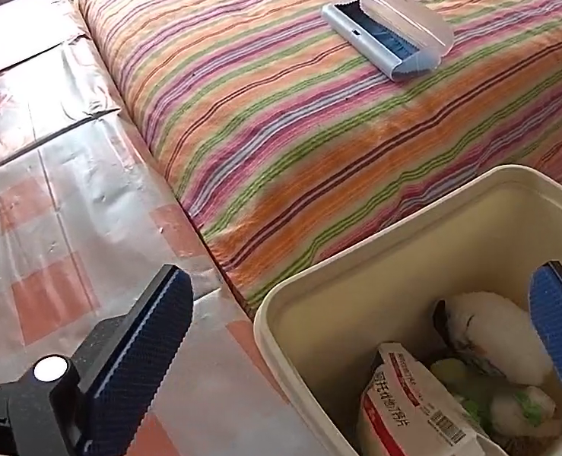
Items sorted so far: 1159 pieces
**Question:** The striped bed at column 306, row 143 and the spot at pixel column 125, row 35: which one is nearer to the camera? Format: JSON
**Answer:** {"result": "striped bed at column 306, row 143"}

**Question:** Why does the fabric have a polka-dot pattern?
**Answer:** It doesn't; the fabric is striped.

**Question:** What is the true 3D distance from the spot at pixel column 239, row 247 to the open blue-and-white case at column 386, row 26, in centimeters? Format: JSON
**Answer:** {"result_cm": 28.5}

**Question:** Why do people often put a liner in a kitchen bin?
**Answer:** A liner keeps the bin clean and makes the rubbish easy to lift out.

**Question:** In terms of depth, which comes first from the camera: the open blue-and-white case at column 386, row 26 or the spot at pixel column 239, row 247? Format: JSON
**Answer:** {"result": "spot at pixel column 239, row 247"}

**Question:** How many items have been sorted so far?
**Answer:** 1159 pieces

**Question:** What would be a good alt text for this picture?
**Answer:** A robot gripper reaches over a cream bin beside a colourful striped cloth with an open case on it.

**Question:** For the spot at pixel column 61, row 189 and the torn white-and-red paper packet at column 417, row 417, how much farther from the camera is the first, in centimeters? Format: JSON
**Answer:** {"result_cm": 7.0}

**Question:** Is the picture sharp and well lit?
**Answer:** It is fairly bright with soft light, though the details look a little soft and the inside of the bin is darker.

